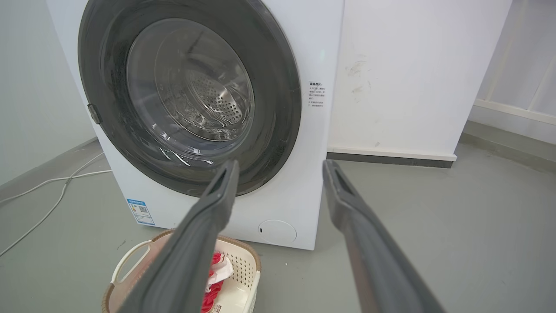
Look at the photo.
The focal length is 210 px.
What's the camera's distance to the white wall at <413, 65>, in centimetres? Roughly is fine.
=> 88 centimetres.
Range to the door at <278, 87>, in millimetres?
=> 383 millimetres.
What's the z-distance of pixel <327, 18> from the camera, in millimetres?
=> 351 millimetres.
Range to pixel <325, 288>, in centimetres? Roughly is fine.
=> 58 centimetres.
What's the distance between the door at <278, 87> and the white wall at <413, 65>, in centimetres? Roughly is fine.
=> 79 centimetres.
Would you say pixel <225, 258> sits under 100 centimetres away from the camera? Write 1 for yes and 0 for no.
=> 1
